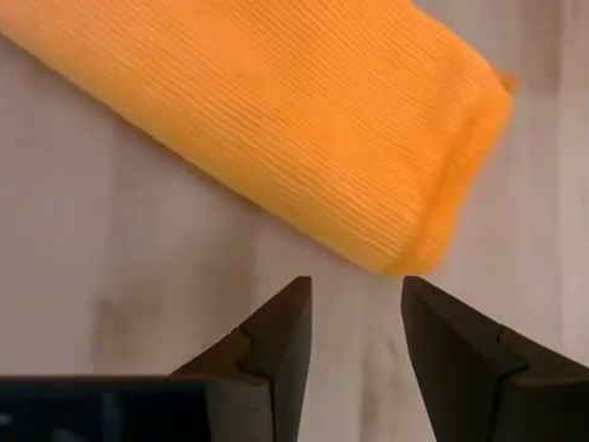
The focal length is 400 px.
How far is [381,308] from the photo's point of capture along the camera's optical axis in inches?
6.15

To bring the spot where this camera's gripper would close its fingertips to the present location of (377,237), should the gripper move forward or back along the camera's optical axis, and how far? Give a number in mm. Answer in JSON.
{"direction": "forward", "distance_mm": 22}

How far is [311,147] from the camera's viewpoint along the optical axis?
127 mm

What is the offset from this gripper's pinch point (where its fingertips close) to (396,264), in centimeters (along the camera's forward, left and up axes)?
(2.6, -1.6, 0.4)

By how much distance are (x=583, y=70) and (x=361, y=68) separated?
131 mm

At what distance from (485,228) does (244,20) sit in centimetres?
12.6

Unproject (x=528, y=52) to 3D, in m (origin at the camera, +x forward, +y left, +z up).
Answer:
(0.180, -0.111, 0.080)

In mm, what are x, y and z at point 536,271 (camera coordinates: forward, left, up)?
(171, -109, -23)

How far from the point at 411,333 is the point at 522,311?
0.102 meters

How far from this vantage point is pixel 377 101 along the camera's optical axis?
13.7 cm

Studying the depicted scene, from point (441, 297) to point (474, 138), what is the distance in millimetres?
80

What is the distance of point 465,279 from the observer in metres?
0.164

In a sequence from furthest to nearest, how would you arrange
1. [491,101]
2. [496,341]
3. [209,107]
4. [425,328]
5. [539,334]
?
[539,334]
[491,101]
[209,107]
[425,328]
[496,341]

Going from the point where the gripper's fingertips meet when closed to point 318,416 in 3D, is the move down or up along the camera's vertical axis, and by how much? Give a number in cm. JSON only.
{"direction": "down", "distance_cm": 5.4}

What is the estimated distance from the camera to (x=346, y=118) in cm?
13.4

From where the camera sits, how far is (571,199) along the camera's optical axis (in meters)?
0.178

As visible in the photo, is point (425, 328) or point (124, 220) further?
point (124, 220)

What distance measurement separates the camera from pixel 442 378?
0.078 metres

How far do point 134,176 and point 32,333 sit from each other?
0.197ft

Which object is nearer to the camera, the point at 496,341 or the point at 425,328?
the point at 496,341

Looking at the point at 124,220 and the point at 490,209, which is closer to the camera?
the point at 124,220

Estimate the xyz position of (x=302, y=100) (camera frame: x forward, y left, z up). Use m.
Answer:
(0.131, -0.003, 0.039)

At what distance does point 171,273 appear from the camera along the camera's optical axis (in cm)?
14.4

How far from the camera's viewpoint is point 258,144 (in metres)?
0.126

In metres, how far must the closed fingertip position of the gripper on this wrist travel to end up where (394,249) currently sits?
0.029

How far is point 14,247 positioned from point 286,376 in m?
0.113

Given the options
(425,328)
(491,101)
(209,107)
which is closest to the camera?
(425,328)
